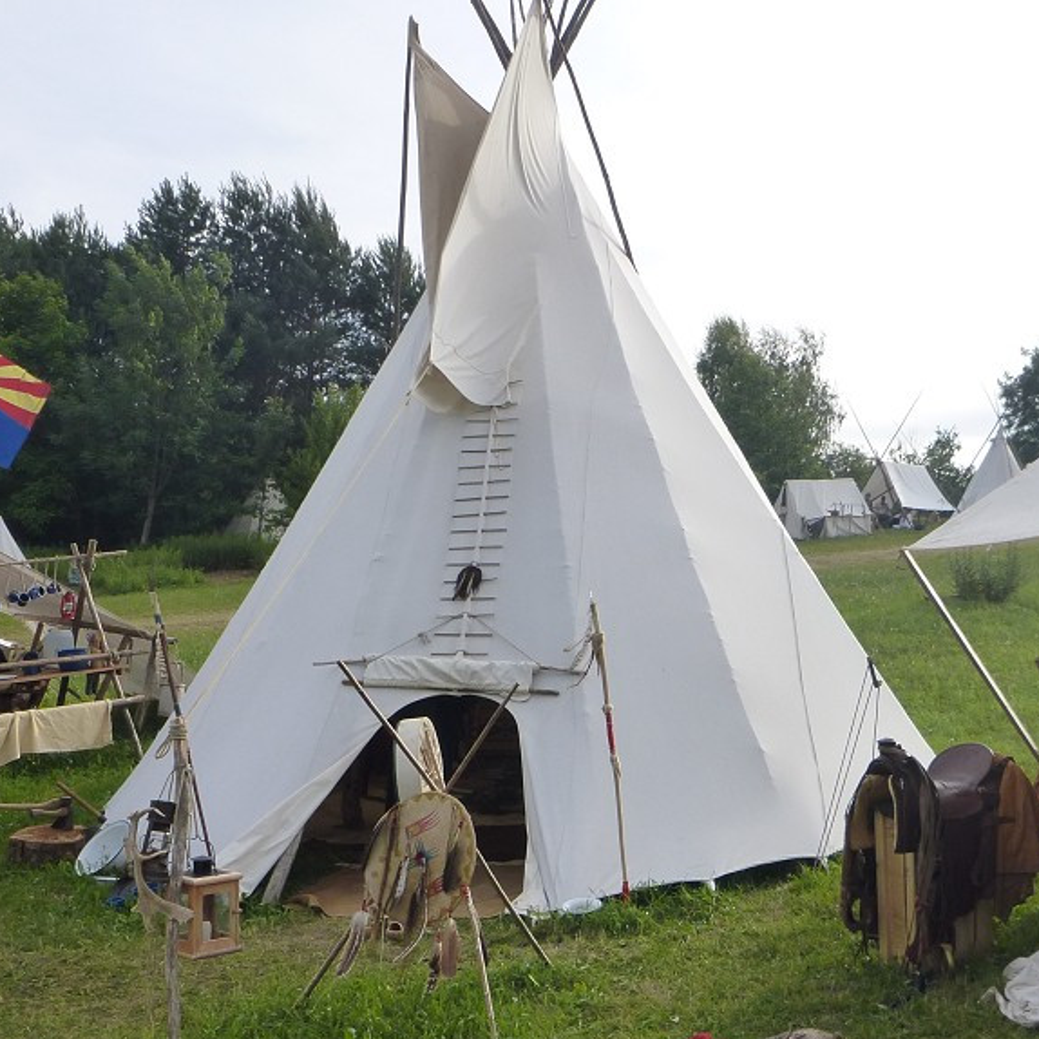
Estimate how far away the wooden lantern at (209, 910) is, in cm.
469.5
